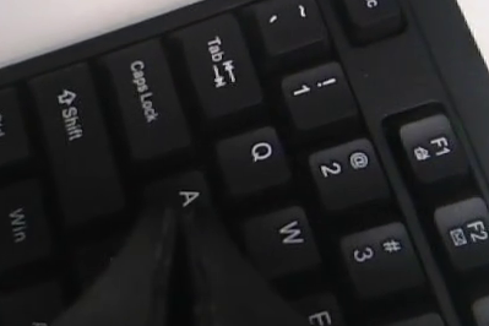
How far must the end effector move forward until its tips are level with the key @ (188, 196)?
Answer: 0.8 inches.
Move the end effector until it points at the key @ (188, 196) — how far in each direction, sideways and vertical?
Answer: Right by 0.1 inches, up by 0.3 inches.
